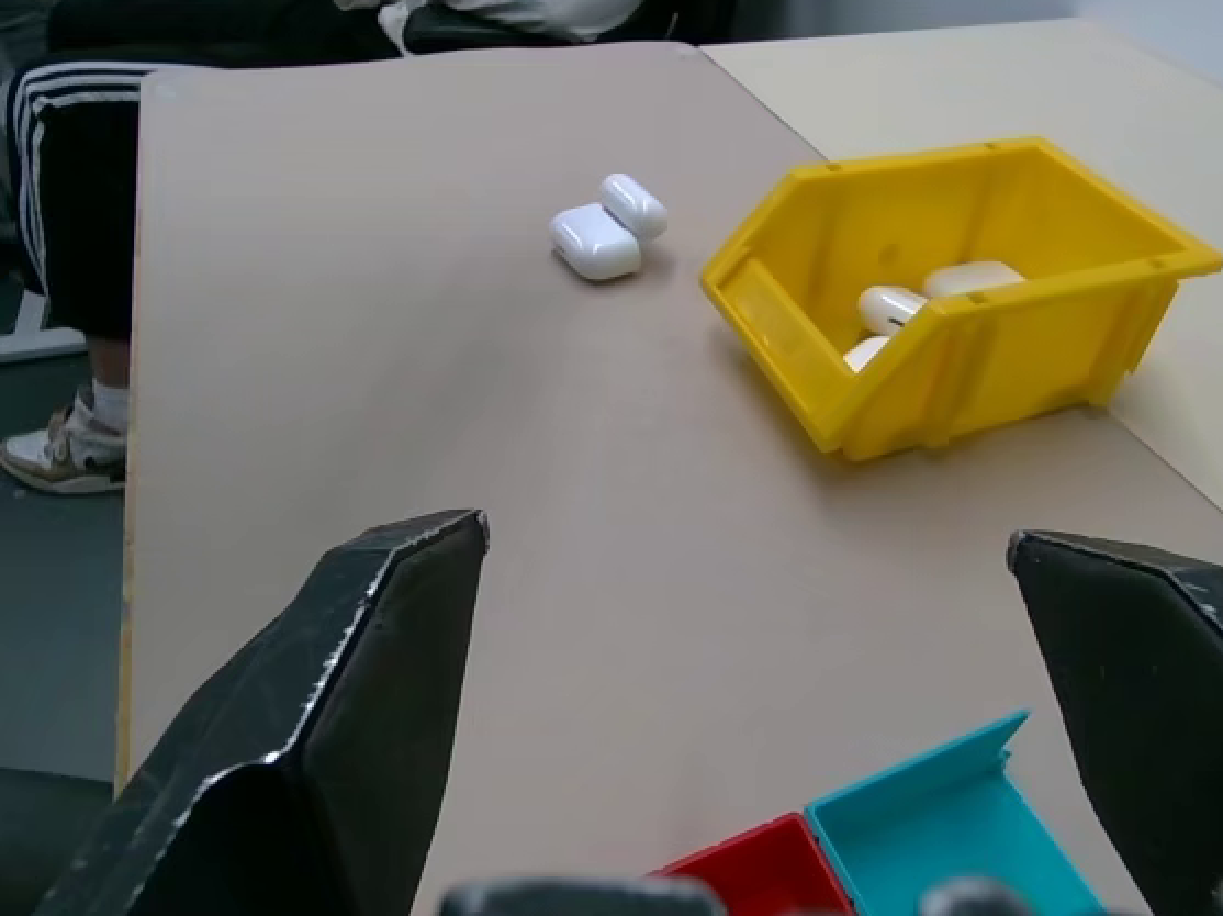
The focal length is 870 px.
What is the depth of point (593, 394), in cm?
37.7
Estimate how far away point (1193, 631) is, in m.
0.07
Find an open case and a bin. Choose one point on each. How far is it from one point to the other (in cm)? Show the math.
Open case: at (607, 227), depth ≈ 43.1 cm
Bin: at (967, 361), depth ≈ 31.2 cm
Offset across the image ≈ 16.5 cm
Depth offset = 43.1 − 31.2 = 11.9 cm
Total distance = √(offset across the image² + depth offset²) = √(16.5² + 11.9²) = 20.3 cm
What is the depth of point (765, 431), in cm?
36.6
